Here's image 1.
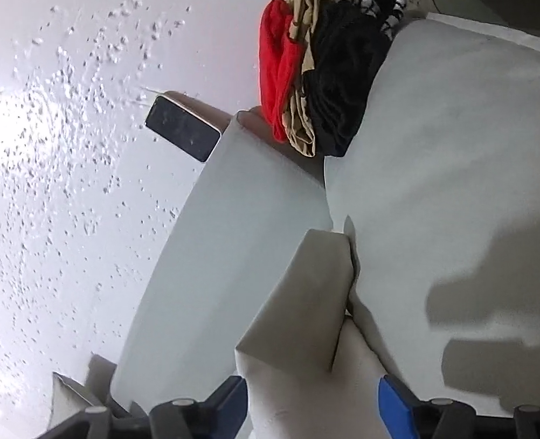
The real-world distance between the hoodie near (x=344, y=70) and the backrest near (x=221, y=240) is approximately 0.399 m.
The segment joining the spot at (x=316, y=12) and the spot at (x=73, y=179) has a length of 0.667 m.
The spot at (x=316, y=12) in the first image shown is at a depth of 0.447 m.
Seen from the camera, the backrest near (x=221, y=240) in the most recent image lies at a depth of 0.733 m.
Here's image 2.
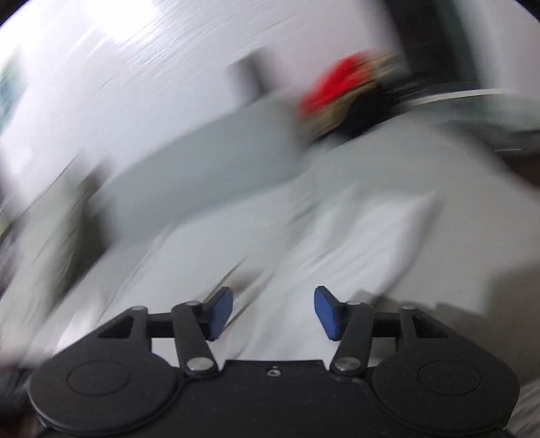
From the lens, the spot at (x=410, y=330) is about 0.071 m away.
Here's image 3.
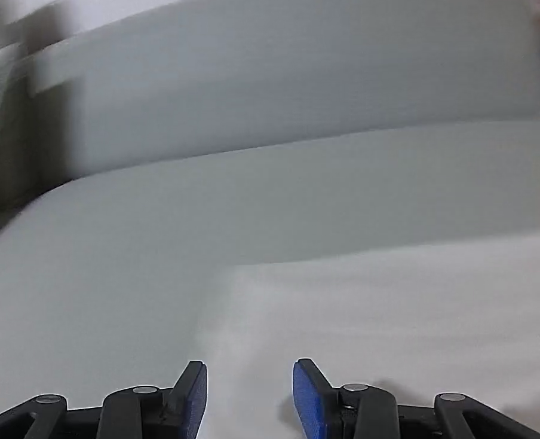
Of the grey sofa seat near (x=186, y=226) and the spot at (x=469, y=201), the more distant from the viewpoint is the grey sofa seat near (x=186, y=226).
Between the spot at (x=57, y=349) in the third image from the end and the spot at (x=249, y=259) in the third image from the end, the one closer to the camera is the spot at (x=249, y=259) in the third image from the end.
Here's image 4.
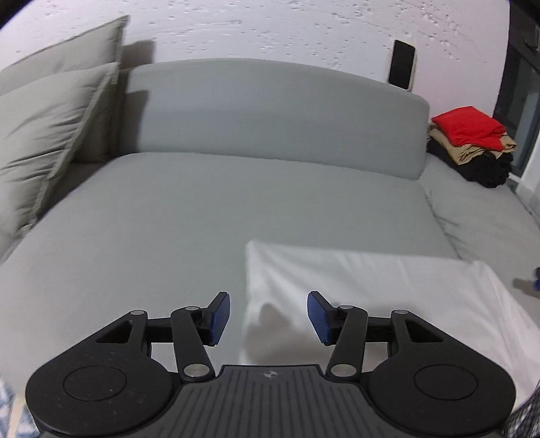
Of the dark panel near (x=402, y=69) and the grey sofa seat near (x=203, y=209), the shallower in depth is the grey sofa seat.
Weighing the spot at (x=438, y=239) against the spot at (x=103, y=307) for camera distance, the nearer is the spot at (x=103, y=307).
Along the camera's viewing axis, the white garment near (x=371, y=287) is 0.305 m out.
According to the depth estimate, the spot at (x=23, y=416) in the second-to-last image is 0.080 m from the camera.
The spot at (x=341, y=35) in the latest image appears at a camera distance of 0.525 m.
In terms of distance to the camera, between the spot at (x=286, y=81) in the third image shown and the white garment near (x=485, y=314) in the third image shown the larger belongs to the spot at (x=286, y=81) in the third image shown.
